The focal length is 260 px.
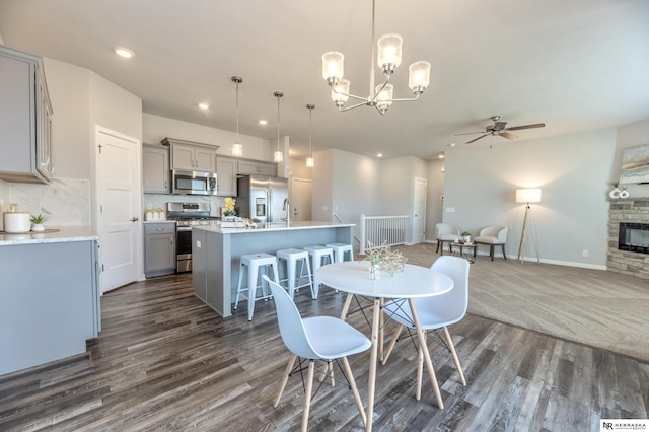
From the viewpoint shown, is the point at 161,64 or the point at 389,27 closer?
the point at 389,27

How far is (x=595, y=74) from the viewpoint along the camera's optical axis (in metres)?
3.02

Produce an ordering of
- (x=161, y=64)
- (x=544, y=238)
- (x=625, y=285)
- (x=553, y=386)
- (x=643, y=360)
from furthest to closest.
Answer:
1. (x=544, y=238)
2. (x=625, y=285)
3. (x=161, y=64)
4. (x=643, y=360)
5. (x=553, y=386)

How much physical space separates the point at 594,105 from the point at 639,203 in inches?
88.4

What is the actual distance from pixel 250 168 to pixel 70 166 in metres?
2.90

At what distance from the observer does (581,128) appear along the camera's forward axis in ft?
16.6

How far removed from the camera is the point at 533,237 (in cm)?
593

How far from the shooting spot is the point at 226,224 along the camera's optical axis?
2961mm

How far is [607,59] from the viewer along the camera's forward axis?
2711 mm

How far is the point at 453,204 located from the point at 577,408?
6014 mm

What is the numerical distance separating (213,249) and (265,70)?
7.05ft

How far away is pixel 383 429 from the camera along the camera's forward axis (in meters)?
1.44

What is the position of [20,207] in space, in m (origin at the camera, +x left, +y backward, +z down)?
(3.28, -2.82, -0.09)

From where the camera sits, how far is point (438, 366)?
202 centimetres

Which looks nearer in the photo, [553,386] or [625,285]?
[553,386]

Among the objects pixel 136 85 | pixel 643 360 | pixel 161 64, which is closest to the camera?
pixel 643 360

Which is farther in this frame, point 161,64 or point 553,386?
point 161,64

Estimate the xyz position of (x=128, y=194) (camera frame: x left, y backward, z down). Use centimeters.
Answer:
(286, -380, -32)

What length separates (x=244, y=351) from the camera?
85.6 inches

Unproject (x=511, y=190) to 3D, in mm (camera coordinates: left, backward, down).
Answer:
(-4445, -6207, -614)

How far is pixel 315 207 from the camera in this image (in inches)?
292

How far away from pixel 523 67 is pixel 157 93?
4656 millimetres

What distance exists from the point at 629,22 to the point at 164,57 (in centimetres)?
430
